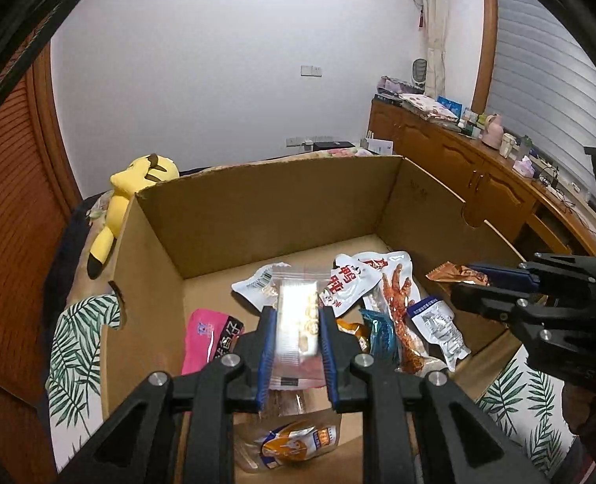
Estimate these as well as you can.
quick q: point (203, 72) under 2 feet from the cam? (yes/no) no
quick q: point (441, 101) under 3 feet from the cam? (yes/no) no
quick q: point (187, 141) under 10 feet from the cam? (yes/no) yes
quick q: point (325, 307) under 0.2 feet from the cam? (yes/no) no
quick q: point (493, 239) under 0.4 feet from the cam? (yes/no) no
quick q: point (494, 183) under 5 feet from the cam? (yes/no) yes
